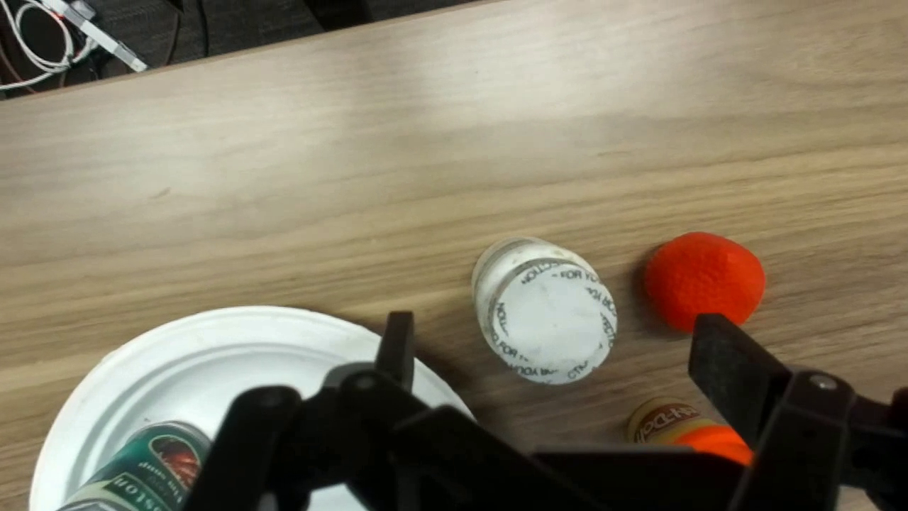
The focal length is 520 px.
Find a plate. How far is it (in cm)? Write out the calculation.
Pixel: (174, 375)
Endpoints: (42, 447), (332, 317)
Span in pixels = sqrt((332 - 42)^2 + (447 - 317)^2) = 318 px
True span ≈ 14.2 cm
Distance from the camera = focal length * true span / span in pixels = 520 * 14.2 / 318 = 23.2 cm
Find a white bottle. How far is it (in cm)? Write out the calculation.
Pixel: (547, 314)
Endpoints: (489, 344), (595, 272)
Span in pixels = sqrt((595 - 489)^2 + (344 - 272)^2) = 128 px
True span ≈ 4.1 cm
Distance from the camera = focal length * true span / span in pixels = 520 * 4.1 / 128 = 16.7 cm
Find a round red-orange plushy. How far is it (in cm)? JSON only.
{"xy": [704, 277], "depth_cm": 20.5}
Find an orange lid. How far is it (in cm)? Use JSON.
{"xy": [717, 441], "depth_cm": 19.8}
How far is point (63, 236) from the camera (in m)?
0.240
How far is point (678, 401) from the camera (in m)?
0.248
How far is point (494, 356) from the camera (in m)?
0.250
